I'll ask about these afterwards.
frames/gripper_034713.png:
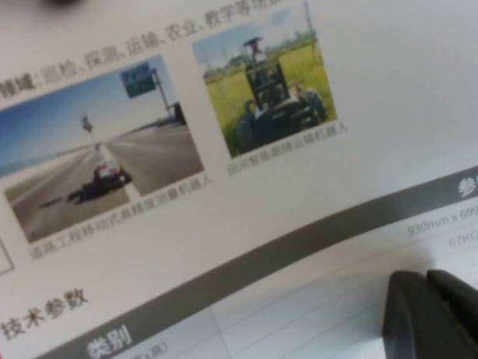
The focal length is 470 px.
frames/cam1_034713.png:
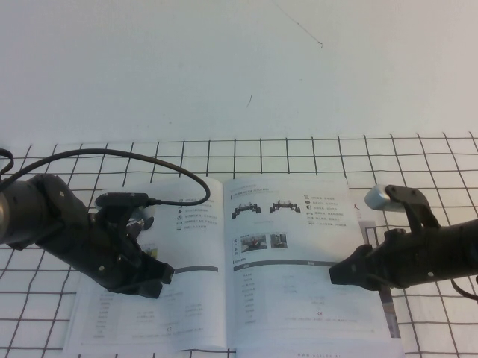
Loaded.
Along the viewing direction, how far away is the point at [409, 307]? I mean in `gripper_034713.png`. Around 94 millimeters
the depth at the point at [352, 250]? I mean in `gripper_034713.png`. Around 113 millimeters
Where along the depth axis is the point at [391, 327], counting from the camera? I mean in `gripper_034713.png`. Around 108 millimeters
